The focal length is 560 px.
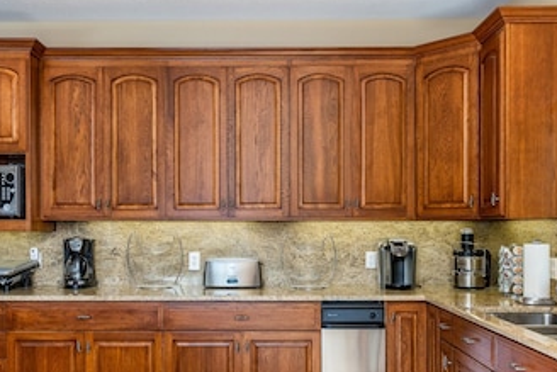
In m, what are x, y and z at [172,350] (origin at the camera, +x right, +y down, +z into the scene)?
(-0.63, 0.98, 3.24)

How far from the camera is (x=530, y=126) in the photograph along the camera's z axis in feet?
10.0

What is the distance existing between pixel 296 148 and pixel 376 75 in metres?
0.69

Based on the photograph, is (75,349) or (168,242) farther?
(168,242)

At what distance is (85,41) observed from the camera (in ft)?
13.0

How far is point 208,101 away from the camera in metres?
3.65

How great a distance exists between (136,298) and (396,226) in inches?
71.8

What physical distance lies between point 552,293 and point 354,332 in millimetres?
1080

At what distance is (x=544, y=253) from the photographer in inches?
112

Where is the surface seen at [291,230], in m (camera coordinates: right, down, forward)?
(0.09, 0.32, 3.89)

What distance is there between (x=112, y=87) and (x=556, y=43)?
8.50ft

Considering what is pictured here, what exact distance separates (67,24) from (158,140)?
3.71 feet

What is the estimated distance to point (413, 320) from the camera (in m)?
3.29

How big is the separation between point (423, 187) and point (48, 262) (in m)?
2.58

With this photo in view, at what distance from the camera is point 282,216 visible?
11.9 feet

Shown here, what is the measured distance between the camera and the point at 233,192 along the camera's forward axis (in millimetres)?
3606

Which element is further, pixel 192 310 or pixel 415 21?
pixel 415 21

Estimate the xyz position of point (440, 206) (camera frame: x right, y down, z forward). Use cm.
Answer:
(100, 13, 350)

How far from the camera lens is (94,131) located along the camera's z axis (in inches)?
142

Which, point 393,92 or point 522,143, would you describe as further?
point 393,92

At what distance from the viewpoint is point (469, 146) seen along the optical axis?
340 cm
